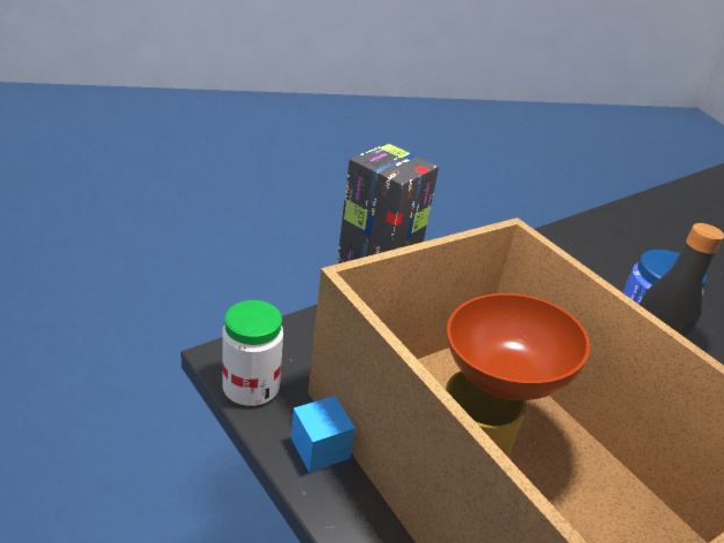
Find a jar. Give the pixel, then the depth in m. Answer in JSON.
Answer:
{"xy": [252, 352], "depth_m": 0.652}

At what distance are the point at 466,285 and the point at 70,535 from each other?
122.2cm

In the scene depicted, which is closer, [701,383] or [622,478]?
[701,383]

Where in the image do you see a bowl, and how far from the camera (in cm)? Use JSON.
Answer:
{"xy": [517, 345], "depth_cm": 67.3}

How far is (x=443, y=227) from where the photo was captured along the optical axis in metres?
2.81

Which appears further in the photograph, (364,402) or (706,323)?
(706,323)

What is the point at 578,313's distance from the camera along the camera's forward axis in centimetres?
70.0

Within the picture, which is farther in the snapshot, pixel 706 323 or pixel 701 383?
pixel 706 323

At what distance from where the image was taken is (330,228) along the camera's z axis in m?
2.70

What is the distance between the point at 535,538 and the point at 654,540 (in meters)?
0.25

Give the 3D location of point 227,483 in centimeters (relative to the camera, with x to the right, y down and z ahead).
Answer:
(-33.8, 53.4, 165.6)

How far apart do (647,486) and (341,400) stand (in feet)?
1.07

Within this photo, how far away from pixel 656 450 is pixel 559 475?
0.10 meters

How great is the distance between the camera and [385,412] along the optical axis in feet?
1.93

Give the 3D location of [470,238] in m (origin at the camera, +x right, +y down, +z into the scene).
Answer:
(0.117, -0.036, 0.714)

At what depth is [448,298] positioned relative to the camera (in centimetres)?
75.5

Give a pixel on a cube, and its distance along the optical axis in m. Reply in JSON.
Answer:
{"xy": [322, 433], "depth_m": 0.627}

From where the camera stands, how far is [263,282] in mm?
2347

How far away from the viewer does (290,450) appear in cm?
66.2

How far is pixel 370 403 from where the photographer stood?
609 mm
